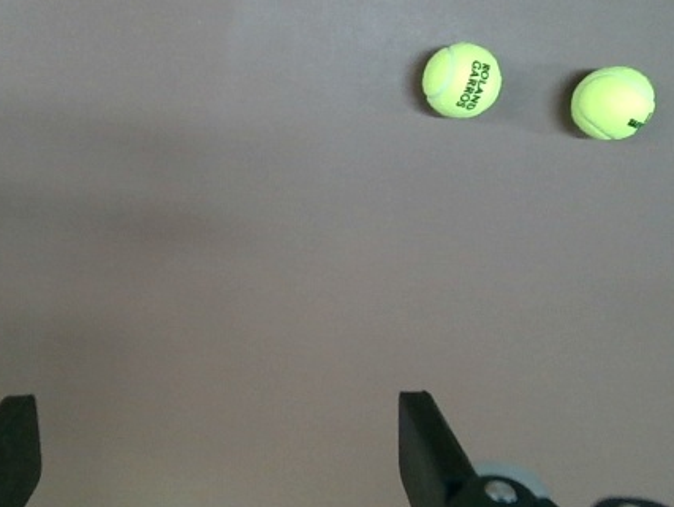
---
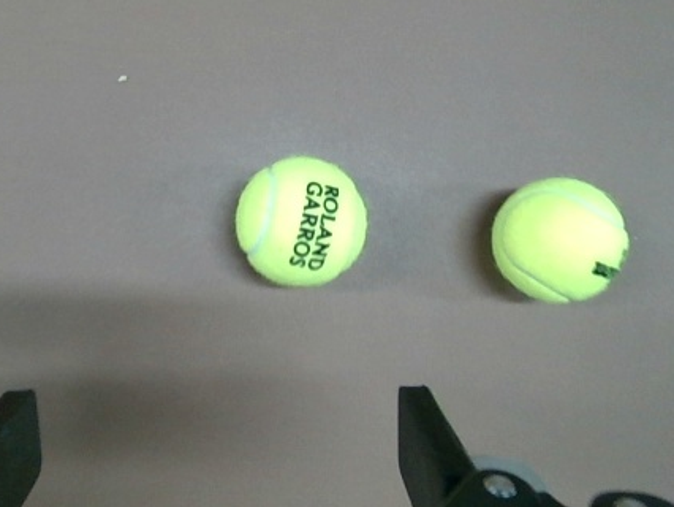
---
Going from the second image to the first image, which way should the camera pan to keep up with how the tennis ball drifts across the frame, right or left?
right
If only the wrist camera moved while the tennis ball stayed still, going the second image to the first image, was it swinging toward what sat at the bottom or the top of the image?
the bottom
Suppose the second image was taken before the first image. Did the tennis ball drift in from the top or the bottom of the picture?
the bottom
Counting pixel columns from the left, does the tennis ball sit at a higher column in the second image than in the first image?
no
